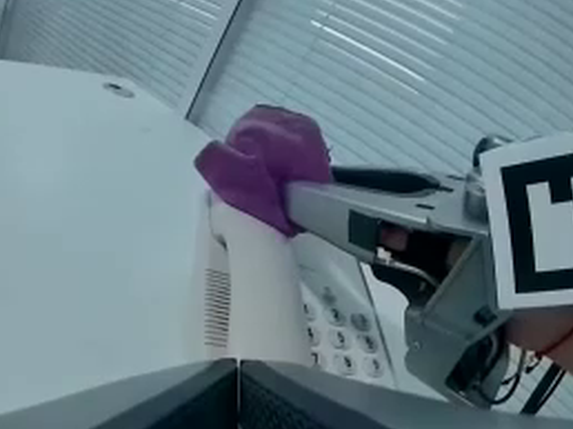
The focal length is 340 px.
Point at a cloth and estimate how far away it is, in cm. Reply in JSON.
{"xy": [260, 156], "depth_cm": 22.1}
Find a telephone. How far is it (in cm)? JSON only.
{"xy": [318, 294], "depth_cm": 27.2}
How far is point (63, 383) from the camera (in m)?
0.173
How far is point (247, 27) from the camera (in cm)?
62.0
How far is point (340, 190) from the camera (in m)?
0.196
